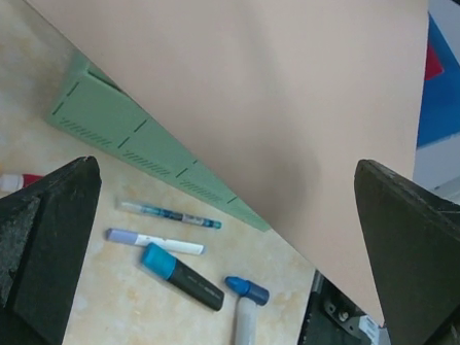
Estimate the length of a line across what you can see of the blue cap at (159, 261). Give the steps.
True size ≈ 3.7 cm
Edge pixels: (144, 251), (173, 271)
Apparent size = √((173 − 144)² + (271 − 251)²) = 35 px
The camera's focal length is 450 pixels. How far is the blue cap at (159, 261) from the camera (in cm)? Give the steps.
Distance = focal length × true size / apparent size = 450 × 3.7 / 35 = 47.6 cm
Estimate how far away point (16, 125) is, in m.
0.458
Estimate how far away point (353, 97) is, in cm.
20.7
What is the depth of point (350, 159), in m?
0.204
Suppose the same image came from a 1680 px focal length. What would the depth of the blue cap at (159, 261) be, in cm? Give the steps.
Distance = focal length × true size / apparent size = 1680 × 3.7 / 35 = 177.6 cm
